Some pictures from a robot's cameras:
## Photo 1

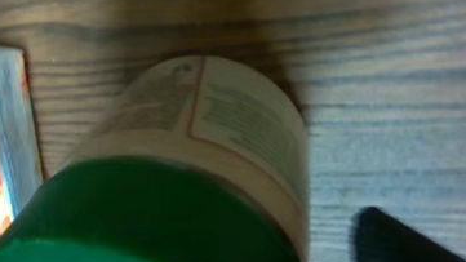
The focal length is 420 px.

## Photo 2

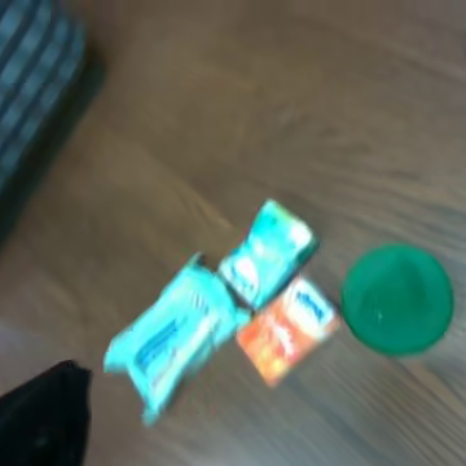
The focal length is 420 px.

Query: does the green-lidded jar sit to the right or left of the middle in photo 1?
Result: left
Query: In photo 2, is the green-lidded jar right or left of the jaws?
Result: right
